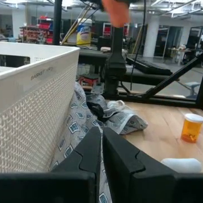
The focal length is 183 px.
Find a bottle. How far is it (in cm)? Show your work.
Position in the image: (192, 127)
Endpoints: (189, 142), (195, 113)
Size in pixels = √((195 - 189)² + (142 - 113)²) = 30 px
Actual size ≈ 7.8 cm
Distance from the camera = focal length × actual size / size in pixels = 183 × 7.8 / 30 = 47.6 cm
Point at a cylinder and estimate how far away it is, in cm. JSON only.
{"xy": [183, 165], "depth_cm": 34.5}
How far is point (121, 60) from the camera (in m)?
0.696
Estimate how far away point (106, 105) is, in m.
0.530
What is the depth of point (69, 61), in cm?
26.9
